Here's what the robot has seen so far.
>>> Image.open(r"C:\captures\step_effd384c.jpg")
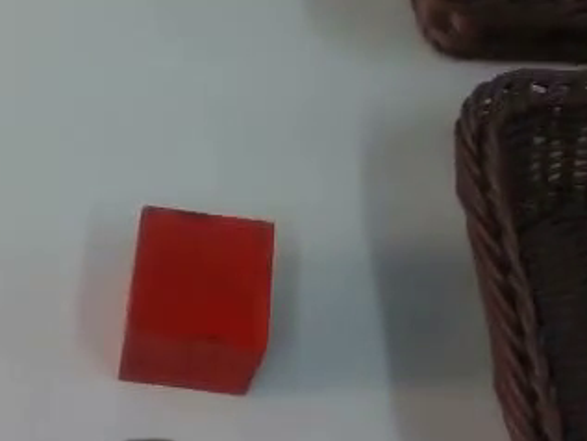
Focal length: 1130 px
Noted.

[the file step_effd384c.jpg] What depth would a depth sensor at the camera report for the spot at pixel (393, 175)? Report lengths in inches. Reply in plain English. Its depth is about 19.2 inches.
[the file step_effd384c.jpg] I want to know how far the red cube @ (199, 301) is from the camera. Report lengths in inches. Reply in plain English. 15.3 inches from the camera.
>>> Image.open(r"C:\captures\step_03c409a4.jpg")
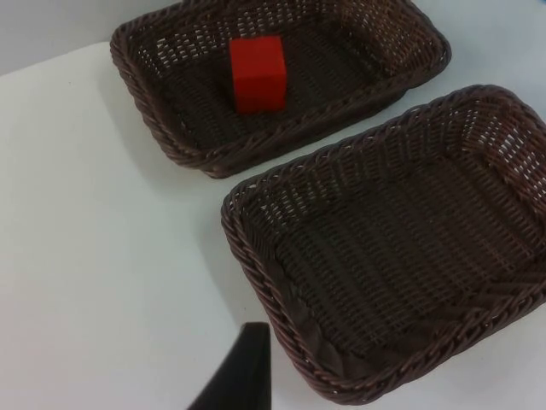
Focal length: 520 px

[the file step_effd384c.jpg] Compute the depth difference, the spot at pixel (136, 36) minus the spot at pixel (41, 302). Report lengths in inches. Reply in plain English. Estimated 2.7 inches.
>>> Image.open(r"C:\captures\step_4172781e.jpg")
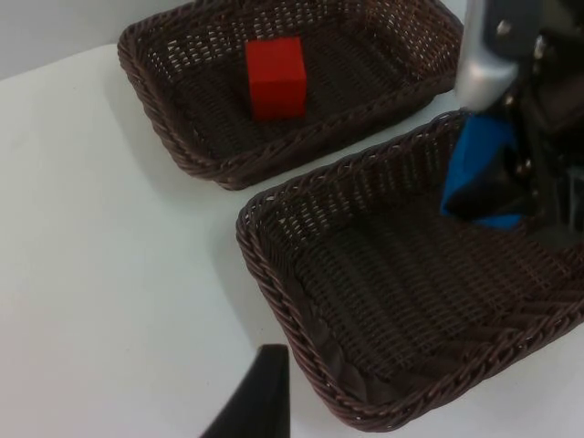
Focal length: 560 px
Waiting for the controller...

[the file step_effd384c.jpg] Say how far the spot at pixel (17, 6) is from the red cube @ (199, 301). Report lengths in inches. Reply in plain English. 7.2 inches
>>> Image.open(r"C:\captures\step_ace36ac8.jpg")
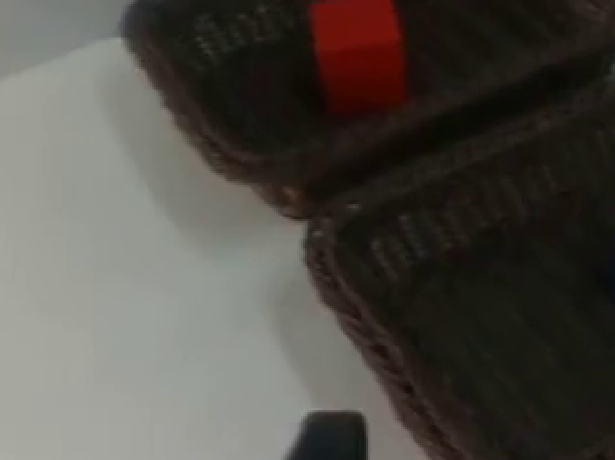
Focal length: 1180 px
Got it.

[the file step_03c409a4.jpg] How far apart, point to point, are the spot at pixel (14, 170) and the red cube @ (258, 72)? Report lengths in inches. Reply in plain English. It's about 10.0 inches.
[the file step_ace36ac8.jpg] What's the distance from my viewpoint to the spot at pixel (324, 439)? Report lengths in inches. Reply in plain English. Somewhere near 4.3 inches.
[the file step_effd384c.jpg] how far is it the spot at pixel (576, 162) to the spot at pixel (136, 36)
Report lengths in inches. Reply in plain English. 7.7 inches or so.
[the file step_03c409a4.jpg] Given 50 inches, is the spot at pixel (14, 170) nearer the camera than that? yes
